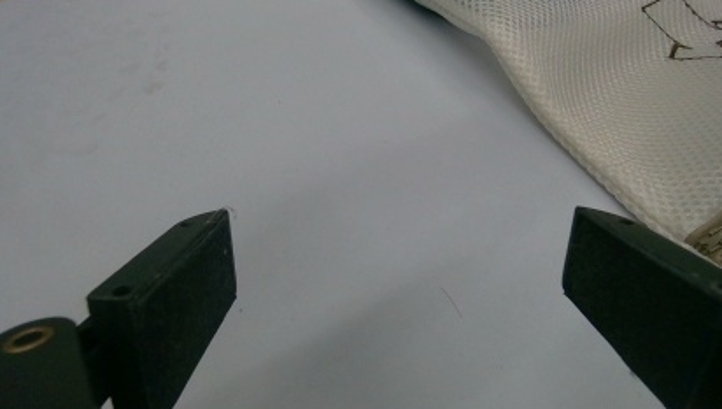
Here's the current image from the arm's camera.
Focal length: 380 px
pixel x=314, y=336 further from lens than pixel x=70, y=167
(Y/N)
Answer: N
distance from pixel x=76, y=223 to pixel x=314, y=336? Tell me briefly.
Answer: That's roughly 0.127m.
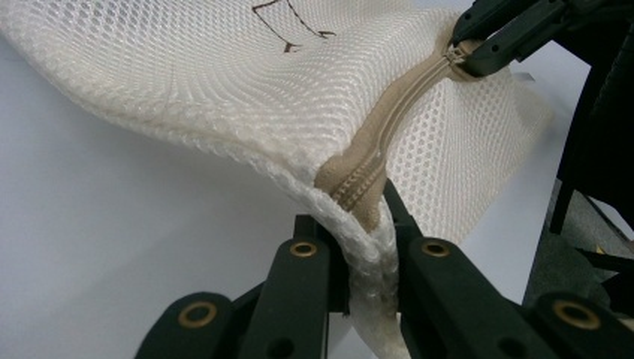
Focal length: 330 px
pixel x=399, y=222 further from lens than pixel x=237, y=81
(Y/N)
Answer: N
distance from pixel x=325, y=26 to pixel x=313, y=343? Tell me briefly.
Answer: That's roughly 0.222m.
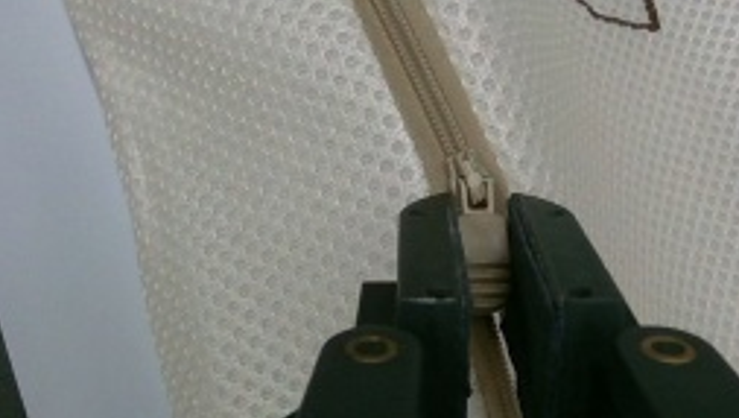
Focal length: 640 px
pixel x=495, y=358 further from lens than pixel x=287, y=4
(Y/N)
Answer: N
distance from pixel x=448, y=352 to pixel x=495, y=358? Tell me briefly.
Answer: That's roughly 0.021m.
